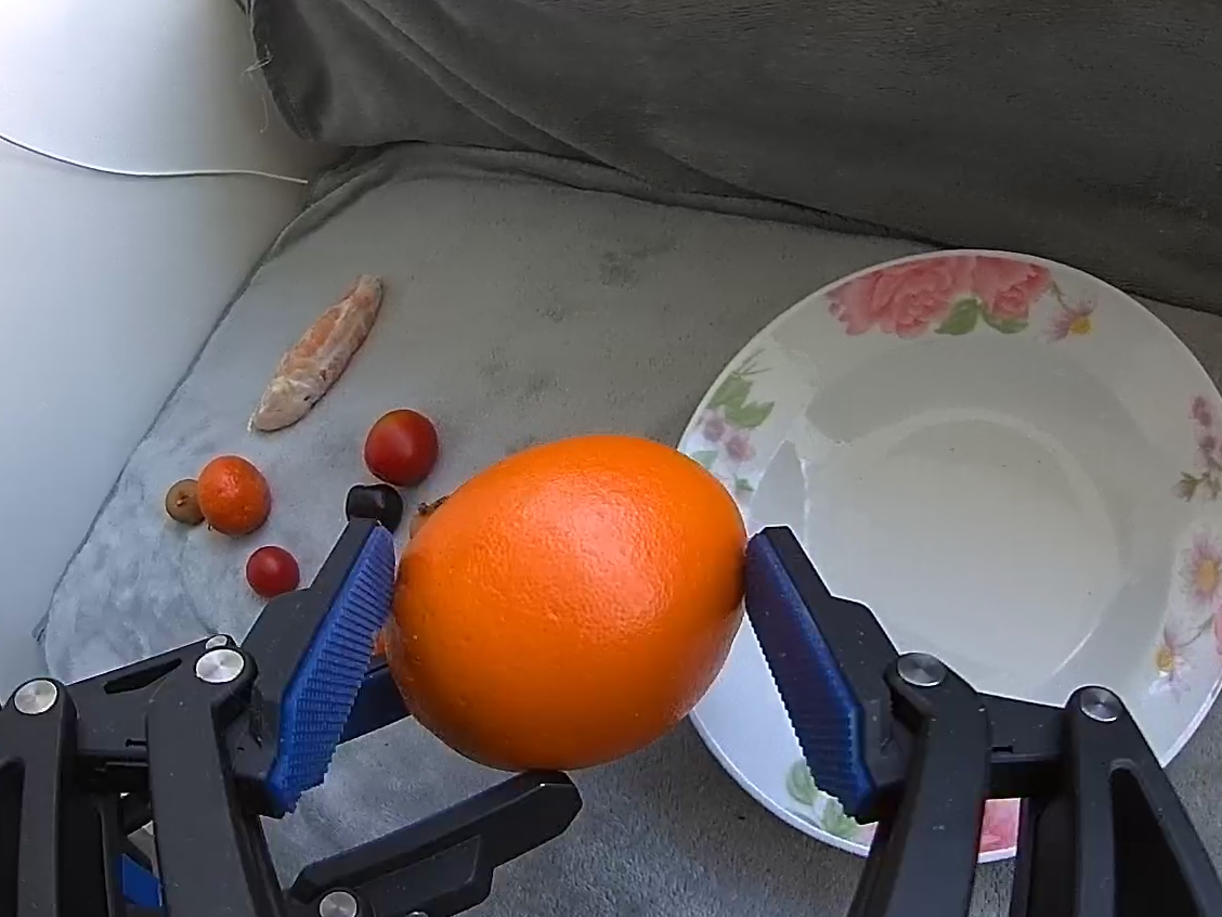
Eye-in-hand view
Please work out how wide the small red fruit located at [404, 440] is. Use centimetres.
3.2
